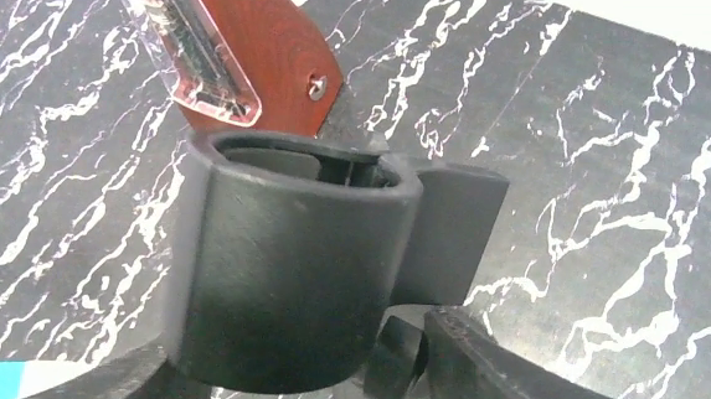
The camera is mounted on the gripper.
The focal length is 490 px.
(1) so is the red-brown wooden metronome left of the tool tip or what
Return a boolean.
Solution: True
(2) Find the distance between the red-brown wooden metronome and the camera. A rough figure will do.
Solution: About 30 cm
